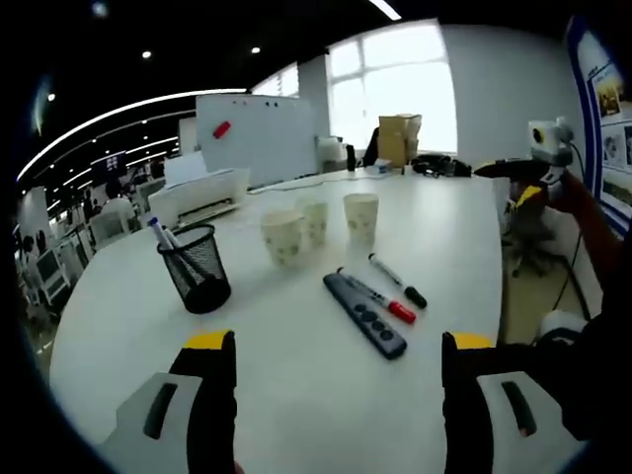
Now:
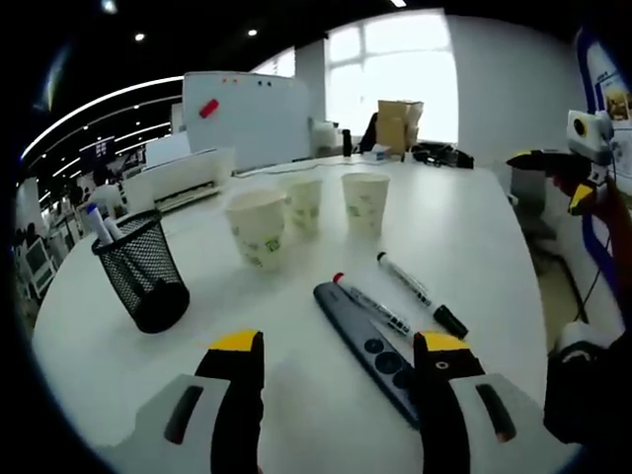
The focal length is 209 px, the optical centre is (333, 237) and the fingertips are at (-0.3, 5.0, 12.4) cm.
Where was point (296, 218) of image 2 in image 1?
[310, 230]
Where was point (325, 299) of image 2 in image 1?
[331, 284]
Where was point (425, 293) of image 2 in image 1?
[399, 279]
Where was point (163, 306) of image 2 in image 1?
[213, 293]
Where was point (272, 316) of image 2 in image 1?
[293, 297]
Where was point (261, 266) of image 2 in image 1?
[285, 264]
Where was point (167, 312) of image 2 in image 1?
[216, 298]
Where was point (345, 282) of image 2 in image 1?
[344, 273]
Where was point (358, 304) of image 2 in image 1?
[353, 286]
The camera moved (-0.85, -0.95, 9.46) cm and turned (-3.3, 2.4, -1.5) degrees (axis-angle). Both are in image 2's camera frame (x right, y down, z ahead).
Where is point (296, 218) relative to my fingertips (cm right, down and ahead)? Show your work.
Match in image 1: (310, 230)
Lens distortion: small
Corrected for the turn = (310, 230) rotated by (3.3, -2.4, 1.5) degrees = (301, 217)
Disparity in x = 301 − 296 = 5 px, too small to triangulate
Estimated depth ≈ 29.2 cm
Right of the camera = (x − centre x) × depth ÷ focal length = (296 − 333) × 29.2 ÷ 209 = -5.2 cm
Down from the camera = (y − centre y) × depth ÷ focal length = (218 − 237) × 29.2 ÷ 209 = -2.7 cm
Offset = (right, down, depth) − fingertips = (-5.2, -2.7, 29.2) − (-0.3, 5.0, 12.4) = (-4.9, -7.7, 16.8) cm
Between the fingers? no
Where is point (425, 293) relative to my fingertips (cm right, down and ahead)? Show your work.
Match in image 1: (399, 279)
Lens distortion: too large to triangulate
Estimated depth ≈ 17.4 cm
Right of the camera ≈ 8.4 cm
Down from the camera ≈ 5.2 cm
Offset = (right, down, depth) − fingertips = (8.4, 5.2, 17.4) − (-0.3, 5.0, 12.4) = (8.7, 0.2, 5.0) cm
Between the fingers? no
